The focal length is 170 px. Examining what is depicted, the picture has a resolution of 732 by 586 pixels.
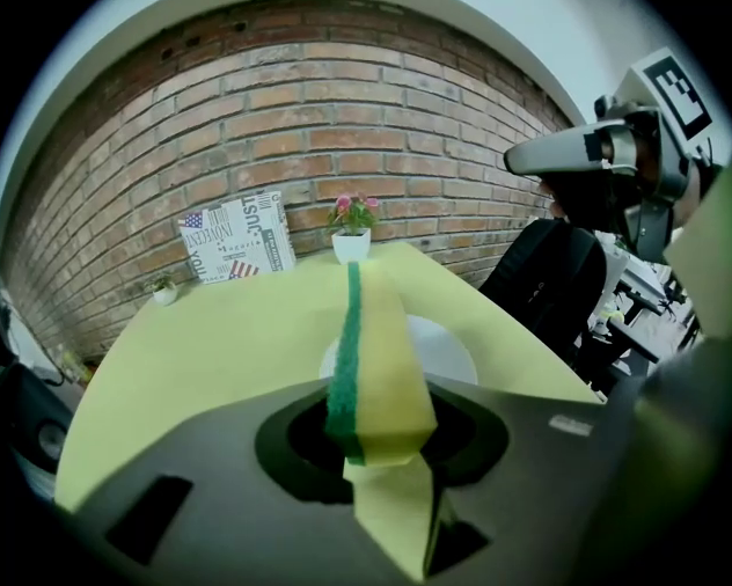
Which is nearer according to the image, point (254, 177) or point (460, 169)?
point (254, 177)

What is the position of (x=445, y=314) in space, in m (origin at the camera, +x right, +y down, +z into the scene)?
(0.113, 0.031, 0.235)

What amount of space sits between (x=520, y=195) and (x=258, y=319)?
996mm

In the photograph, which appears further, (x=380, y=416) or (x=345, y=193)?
(x=345, y=193)

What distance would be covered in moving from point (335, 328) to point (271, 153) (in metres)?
0.39

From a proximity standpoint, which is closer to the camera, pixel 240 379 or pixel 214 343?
pixel 240 379

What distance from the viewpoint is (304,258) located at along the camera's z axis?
0.43 m

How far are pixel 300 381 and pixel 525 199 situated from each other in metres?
1.02

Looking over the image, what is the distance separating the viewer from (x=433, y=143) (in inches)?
14.48

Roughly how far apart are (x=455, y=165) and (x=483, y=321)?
1.580 ft

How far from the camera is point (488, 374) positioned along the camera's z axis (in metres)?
0.15

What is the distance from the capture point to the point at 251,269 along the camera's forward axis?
0.37 meters

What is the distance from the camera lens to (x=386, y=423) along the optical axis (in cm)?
6.8

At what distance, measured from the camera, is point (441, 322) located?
0.22 metres

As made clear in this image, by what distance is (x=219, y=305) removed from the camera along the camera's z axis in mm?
289

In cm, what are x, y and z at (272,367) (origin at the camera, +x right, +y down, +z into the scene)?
(-10.9, 8.7, 18.2)

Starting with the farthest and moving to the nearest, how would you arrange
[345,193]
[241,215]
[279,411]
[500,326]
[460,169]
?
1. [460,169]
2. [345,193]
3. [241,215]
4. [500,326]
5. [279,411]

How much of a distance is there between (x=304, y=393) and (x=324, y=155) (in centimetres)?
44.4

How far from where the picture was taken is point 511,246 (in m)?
0.42

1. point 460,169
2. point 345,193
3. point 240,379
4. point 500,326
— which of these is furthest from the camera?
point 460,169

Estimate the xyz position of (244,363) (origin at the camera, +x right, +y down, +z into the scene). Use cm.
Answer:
(-15.1, 8.7, 18.6)

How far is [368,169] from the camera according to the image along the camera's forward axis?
37.4cm

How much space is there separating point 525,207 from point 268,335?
104.5 cm
